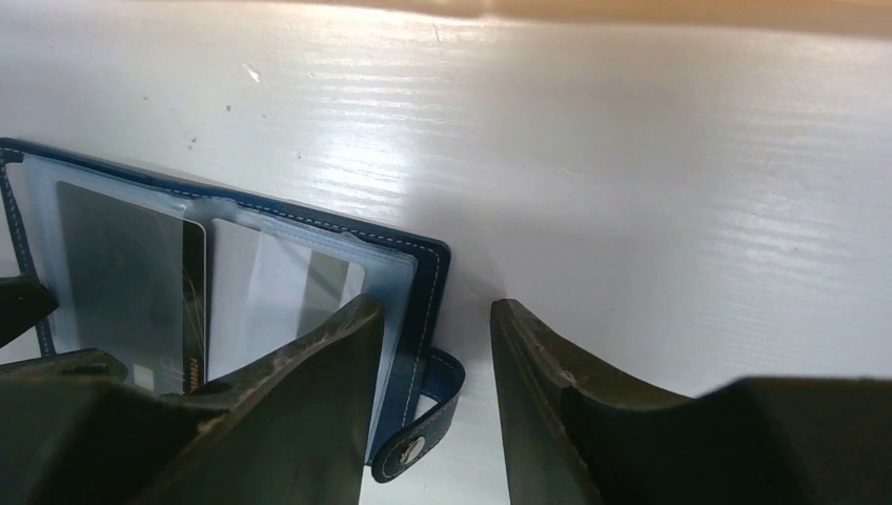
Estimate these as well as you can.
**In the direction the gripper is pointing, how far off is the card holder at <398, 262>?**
approximately 1.1 centimetres

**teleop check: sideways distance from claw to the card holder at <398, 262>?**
left by 1.2 centimetres

